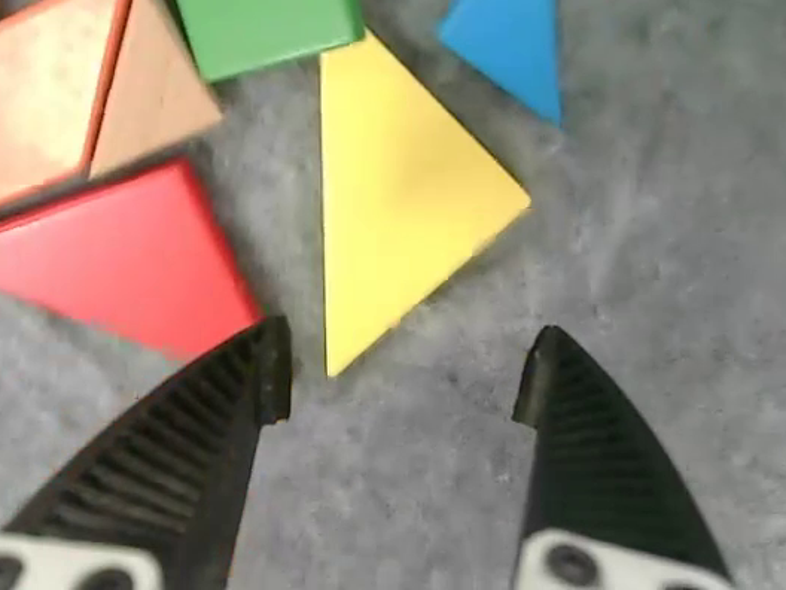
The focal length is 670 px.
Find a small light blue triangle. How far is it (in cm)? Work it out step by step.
Position in the image: (515, 9)
Edges: (449, 11), (556, 7)
Size in the image = √((556 − 449)² + (11 − 7)²) = 107 px
Physical size ≈ 2.2 cm
Depth = focal length × physical size ÷ size in the image = 670 × 2.2 ÷ 107 = 13.8 cm
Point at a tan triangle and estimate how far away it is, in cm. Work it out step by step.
Position in the image: (158, 84)
Edges: (115, 72), (214, 97)
Size in the image = √((214 − 115)² + (97 − 72)²) = 102 px
Physical size ≈ 2.2 cm
Depth = focal length × physical size ÷ size in the image = 670 × 2.2 ÷ 102 = 14.5 cm
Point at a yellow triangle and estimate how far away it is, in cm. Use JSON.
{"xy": [396, 194], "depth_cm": 16.0}
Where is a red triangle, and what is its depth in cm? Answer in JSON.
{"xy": [98, 255], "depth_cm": 16.3}
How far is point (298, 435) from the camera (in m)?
0.194
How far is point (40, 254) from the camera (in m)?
0.163
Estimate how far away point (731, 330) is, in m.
0.178
